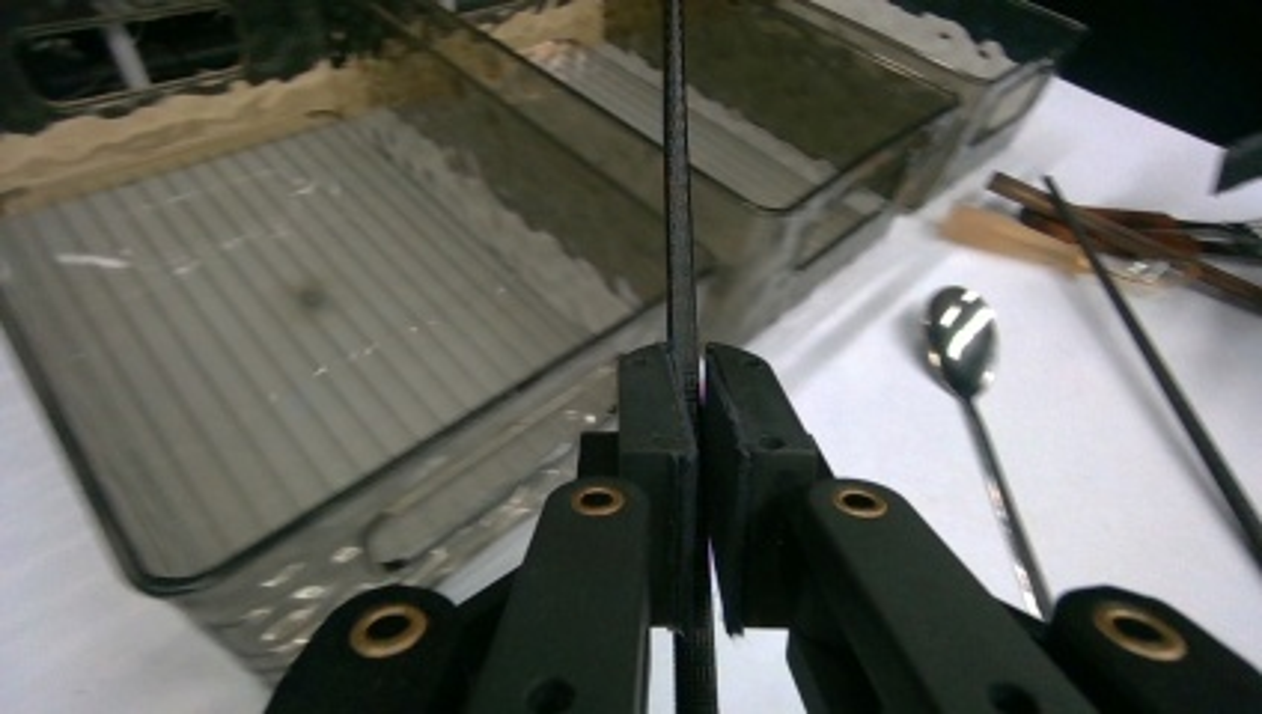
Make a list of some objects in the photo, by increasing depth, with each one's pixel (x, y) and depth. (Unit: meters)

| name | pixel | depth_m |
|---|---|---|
| clear plastic tray | [316, 337] | 0.244 |
| silver metal spoon | [959, 325] | 0.278 |
| brown wooden chopstick | [1215, 284] | 0.341 |
| brown wooden chopstick | [1180, 242] | 0.366 |

